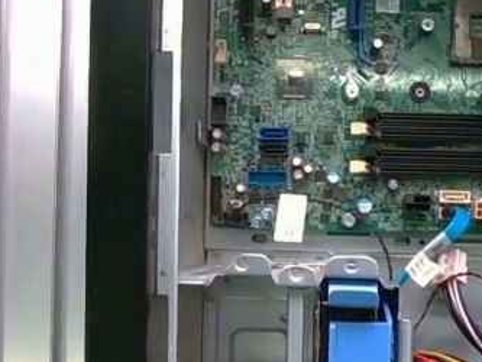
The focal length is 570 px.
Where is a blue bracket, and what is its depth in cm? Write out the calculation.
Location: (358, 343)
Opposite edges: (329, 341), (392, 341)
Size in the image = 392 - 329 = 63 px
Real size ≈ 2.1 cm
Depth = focal length * real size / size in the image = 570 * 2.1 / 63 = 19.0 cm
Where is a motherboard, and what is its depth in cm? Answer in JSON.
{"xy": [394, 86], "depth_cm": 32.6}
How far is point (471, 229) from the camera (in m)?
0.328
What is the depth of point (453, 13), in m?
0.324
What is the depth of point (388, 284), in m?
0.193
